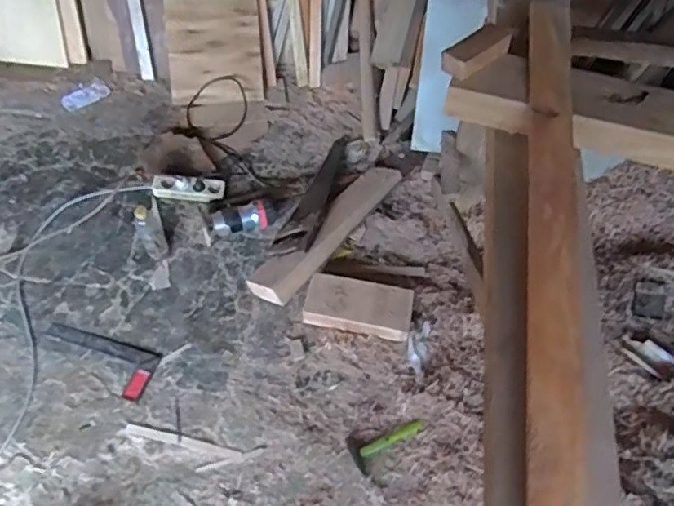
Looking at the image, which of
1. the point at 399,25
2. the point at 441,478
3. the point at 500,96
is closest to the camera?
the point at 500,96

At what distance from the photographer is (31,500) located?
1.213 m

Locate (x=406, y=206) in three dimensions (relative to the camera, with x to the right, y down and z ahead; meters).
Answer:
(0.201, -0.135, 1.664)

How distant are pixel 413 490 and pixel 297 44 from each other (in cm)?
143.2

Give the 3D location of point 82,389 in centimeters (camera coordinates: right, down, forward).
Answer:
(-59.6, 31.9, 135.0)

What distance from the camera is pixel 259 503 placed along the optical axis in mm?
1228

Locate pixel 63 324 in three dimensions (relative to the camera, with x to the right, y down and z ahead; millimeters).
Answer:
(-683, 178, 1441)

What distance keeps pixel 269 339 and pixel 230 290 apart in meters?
0.179

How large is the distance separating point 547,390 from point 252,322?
3.102ft

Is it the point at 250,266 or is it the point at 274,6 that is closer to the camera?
the point at 250,266

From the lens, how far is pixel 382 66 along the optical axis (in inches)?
72.63

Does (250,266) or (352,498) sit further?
(250,266)

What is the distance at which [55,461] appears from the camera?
126.0cm

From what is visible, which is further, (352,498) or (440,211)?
(440,211)

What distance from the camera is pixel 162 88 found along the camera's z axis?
1938 millimetres

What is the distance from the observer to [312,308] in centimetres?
146.1

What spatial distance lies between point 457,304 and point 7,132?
146.6cm

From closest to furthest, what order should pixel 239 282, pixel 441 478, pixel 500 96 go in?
pixel 500 96 < pixel 441 478 < pixel 239 282

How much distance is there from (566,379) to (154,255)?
1184 millimetres

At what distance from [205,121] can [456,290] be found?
971mm

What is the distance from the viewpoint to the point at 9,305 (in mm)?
1477

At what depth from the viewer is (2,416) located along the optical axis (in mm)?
1307

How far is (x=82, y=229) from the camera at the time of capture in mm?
1598
